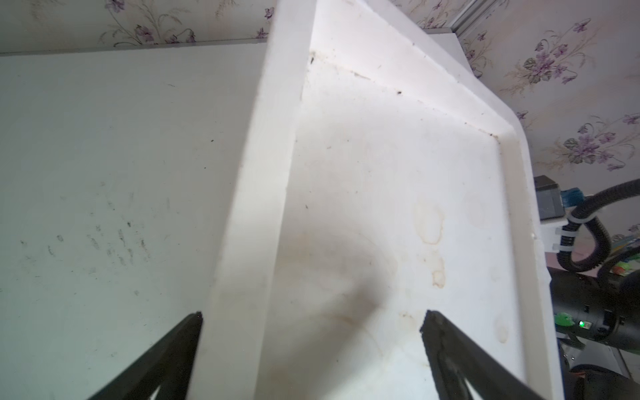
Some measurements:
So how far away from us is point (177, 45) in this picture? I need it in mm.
359

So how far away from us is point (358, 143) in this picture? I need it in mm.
116

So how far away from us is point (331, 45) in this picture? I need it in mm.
110

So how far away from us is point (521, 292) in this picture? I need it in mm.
159

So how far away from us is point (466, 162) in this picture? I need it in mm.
155

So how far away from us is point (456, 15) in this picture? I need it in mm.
626

